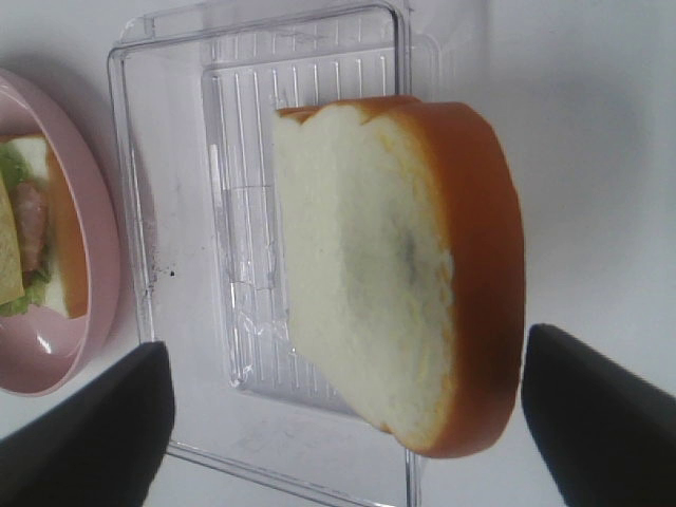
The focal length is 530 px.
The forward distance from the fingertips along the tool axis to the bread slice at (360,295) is 5.6 cm.
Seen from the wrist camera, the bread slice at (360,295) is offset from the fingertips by 0.9 cm right.
